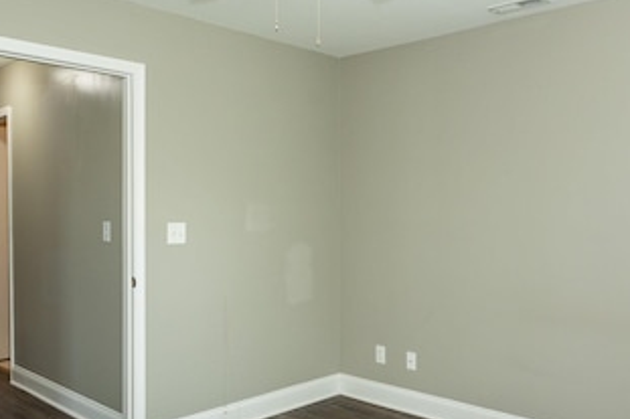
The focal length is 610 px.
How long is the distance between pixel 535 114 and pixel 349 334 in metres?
2.03

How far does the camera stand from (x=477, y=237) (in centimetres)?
389

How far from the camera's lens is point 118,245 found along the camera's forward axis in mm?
3712

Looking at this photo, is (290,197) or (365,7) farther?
(290,197)

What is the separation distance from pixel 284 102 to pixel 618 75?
2.03 m

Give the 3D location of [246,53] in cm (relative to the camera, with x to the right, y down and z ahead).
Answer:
(-45, -101, 400)

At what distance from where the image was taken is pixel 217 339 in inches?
151

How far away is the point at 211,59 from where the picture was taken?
380 cm

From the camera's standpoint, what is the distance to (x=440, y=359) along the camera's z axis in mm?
4034

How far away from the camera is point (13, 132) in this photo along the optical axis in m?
4.74

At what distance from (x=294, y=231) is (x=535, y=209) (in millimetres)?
1585

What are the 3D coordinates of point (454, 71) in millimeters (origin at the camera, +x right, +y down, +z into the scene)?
(884, -874, 3979)

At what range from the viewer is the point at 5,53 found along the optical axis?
2.94m

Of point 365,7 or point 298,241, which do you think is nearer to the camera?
point 365,7

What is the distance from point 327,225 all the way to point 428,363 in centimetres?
121

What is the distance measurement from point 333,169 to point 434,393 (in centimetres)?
174

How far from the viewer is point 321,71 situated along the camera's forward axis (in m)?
4.51

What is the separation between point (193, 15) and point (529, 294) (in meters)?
2.57

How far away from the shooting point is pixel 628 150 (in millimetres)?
3309

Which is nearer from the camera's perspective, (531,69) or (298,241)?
(531,69)

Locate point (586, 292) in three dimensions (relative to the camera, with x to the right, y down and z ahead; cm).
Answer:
(149, 46, 344)
